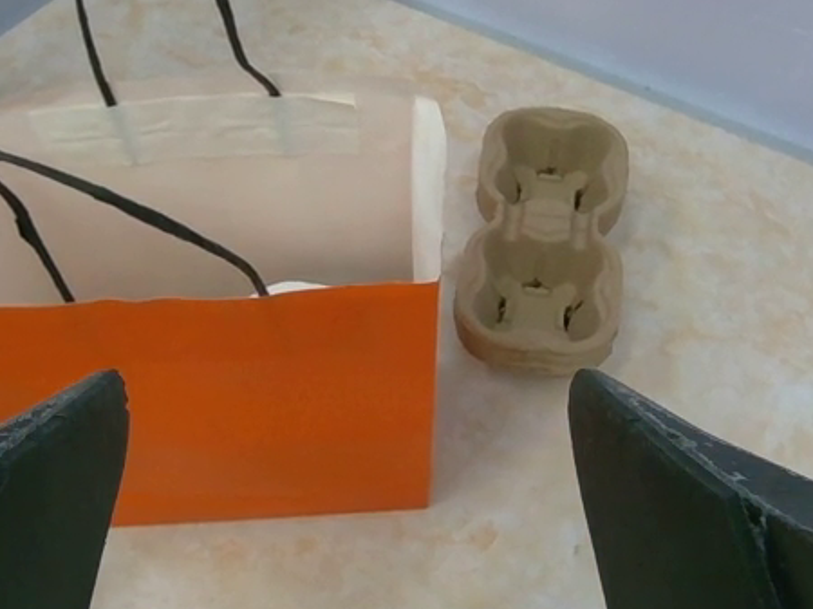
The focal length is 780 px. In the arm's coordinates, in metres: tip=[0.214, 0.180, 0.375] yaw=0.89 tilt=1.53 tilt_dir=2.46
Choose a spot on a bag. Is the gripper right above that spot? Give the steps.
Bag: pixel (46, 281)
Where the gripper would land: below the image
Offset right in the image ≈ -0.170 m
Offset up in the image ≈ 0.171 m
Image right, in the arm's axes = (cos(yaw), sin(yaw)) = (cos(0.89), sin(0.89)) = (0.629, 0.777)
Image up, in the arm's axes = (-sin(yaw), cos(yaw)) = (-0.777, 0.629)
Move = offset right * image right + offset up * image up = -0.170 * (0.629, 0.777) + 0.171 * (-0.777, 0.629) = (-0.240, -0.025) m
Target = tip + move = (0.214, 0.180) + (-0.240, -0.025) = (-0.026, 0.155) m
Distance to move = sqrt((-0.240)^2 + (-0.025)^2) = 0.241 m
Lined up (within 0.02 m)? 0.241 >= 0.02, so no
